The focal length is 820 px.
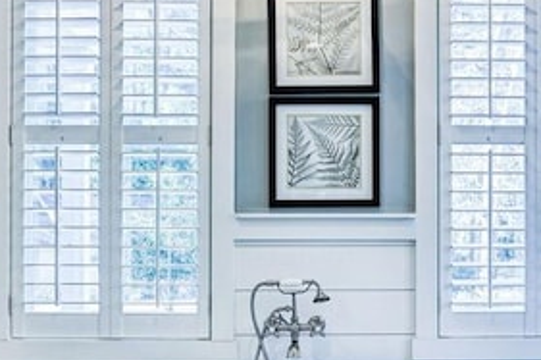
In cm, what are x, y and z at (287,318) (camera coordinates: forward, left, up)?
(325, -7, -56)

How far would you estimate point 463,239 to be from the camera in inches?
127

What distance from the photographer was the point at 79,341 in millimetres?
3272

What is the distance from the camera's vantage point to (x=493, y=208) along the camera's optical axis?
3.23 metres

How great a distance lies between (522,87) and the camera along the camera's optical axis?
327cm

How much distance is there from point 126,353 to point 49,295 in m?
0.39

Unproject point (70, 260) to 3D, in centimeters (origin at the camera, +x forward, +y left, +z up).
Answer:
(328, 80, -33)

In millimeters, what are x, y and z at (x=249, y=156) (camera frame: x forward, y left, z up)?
(3348, 84, 91)

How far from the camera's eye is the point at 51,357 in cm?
327

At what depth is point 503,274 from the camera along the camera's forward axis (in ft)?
10.5

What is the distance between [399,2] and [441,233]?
3.15 ft

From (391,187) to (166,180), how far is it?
91 cm

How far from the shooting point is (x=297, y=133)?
3.31 m

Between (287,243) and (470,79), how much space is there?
0.99 m

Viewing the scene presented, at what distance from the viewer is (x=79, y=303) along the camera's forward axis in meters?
3.28

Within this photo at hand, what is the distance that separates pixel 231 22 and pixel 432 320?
4.74 feet

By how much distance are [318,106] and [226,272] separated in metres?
0.76

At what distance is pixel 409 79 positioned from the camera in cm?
334
